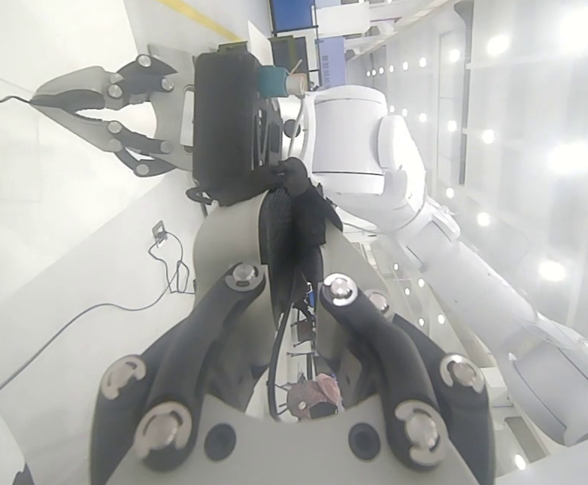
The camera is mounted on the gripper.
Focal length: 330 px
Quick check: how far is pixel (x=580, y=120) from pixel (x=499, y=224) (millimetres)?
1844 mm
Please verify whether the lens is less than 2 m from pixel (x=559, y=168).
no
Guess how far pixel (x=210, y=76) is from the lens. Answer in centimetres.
16.1 cm
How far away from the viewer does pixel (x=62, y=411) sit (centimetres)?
124.7 cm
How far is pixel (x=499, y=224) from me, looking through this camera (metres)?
5.330 m
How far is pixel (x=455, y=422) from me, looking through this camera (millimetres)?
70 mm
